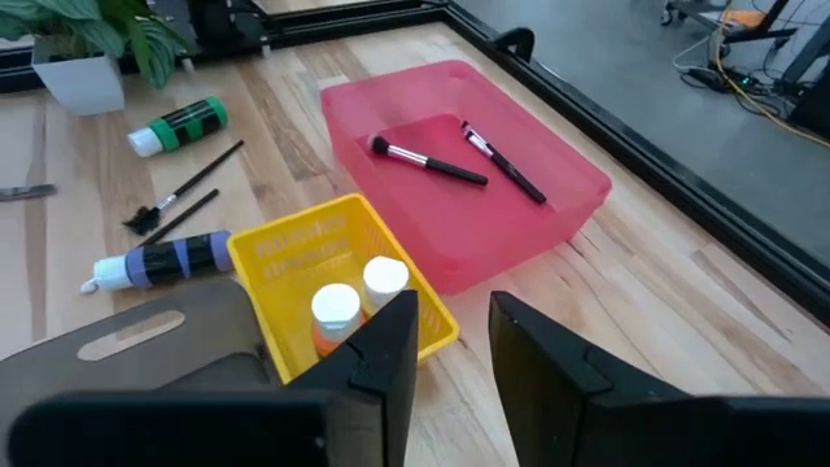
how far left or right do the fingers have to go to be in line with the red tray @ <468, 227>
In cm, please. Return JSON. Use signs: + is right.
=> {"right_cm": 4.1}
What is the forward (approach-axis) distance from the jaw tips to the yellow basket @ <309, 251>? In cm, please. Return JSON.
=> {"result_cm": 23.7}
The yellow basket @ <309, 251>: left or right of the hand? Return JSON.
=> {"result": "left"}
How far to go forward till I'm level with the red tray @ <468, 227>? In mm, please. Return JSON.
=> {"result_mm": 300}
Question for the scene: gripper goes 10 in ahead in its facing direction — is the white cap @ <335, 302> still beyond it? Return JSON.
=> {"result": false}
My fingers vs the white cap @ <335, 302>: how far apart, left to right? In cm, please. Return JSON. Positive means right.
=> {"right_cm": -5.6}
